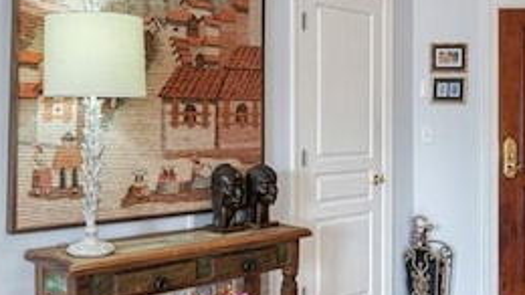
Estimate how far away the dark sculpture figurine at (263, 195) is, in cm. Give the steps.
Edge pixels: (261, 163), (263, 226)
True span ≈ 27.9 cm
Span in the image = √((263 - 261)² + (226 - 163)²) = 63 px
Focal length ≈ 680 px
Distance = focal length × true span / span in the image = 680 × 27.9 / 63 = 301.1 cm
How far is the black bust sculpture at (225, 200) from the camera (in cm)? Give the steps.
Edge pixels: (225, 162), (228, 229)
True span ≈ 28.7 cm
Span in the image = √((228 - 225)² + (229 - 162)²) = 67 px
Distance = focal length × true span / span in the image = 680 × 28.7 / 67 = 291.3 cm
